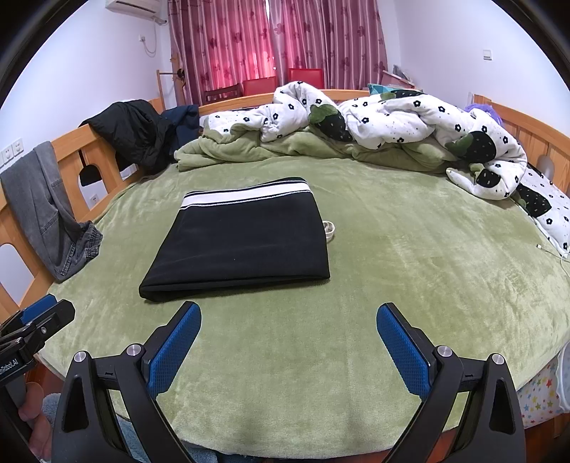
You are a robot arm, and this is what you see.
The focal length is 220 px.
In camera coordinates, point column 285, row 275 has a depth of 33.0 cm.
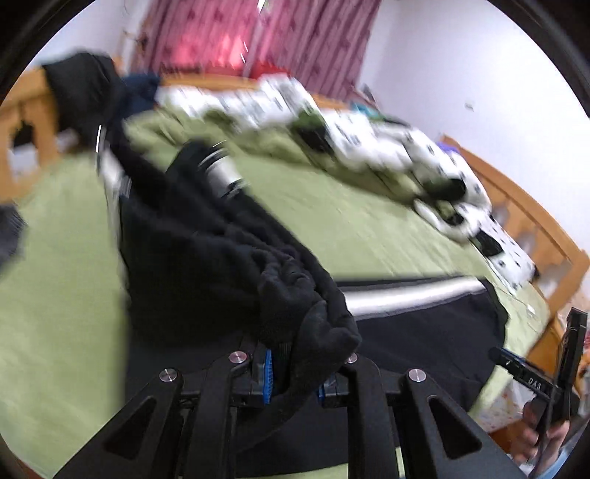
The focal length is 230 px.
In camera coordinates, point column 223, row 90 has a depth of 77.8 cm.
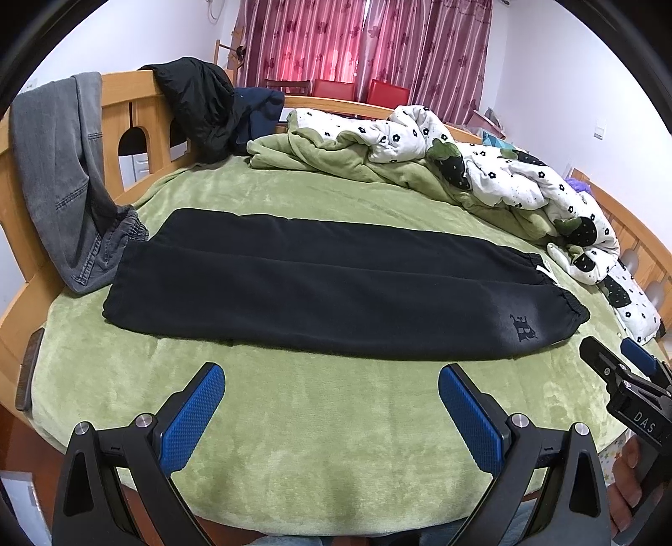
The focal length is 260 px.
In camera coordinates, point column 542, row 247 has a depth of 72.4 cm.
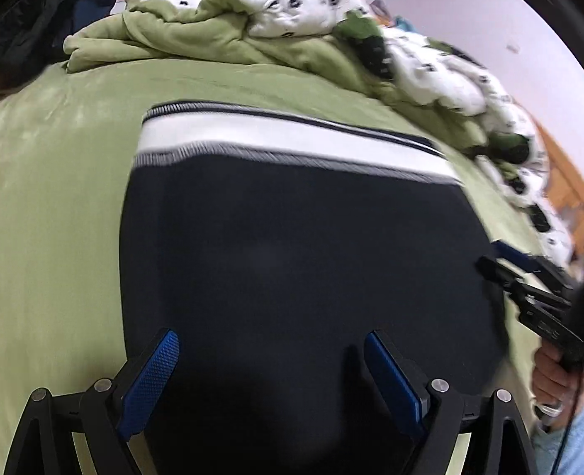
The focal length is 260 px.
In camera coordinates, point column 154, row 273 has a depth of 11.0 cm.
